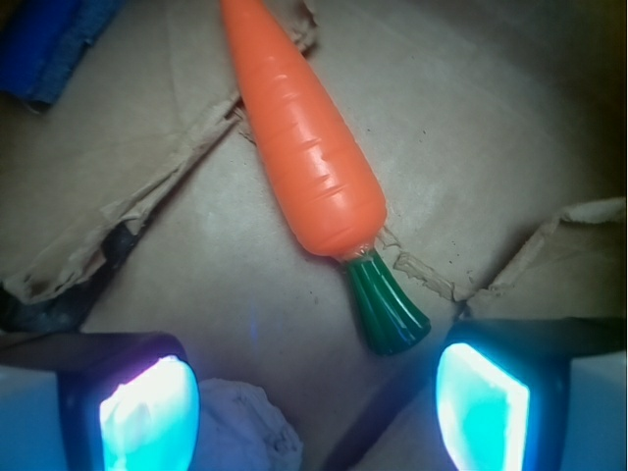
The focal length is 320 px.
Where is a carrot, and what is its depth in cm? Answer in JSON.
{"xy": [308, 147], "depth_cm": 9.1}
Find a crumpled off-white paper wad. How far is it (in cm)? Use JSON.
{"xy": [250, 428], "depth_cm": 8.6}
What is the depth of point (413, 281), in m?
0.108
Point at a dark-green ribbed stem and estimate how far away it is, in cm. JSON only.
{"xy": [389, 305], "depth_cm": 9.2}
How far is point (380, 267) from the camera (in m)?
0.094
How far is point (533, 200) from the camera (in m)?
0.106
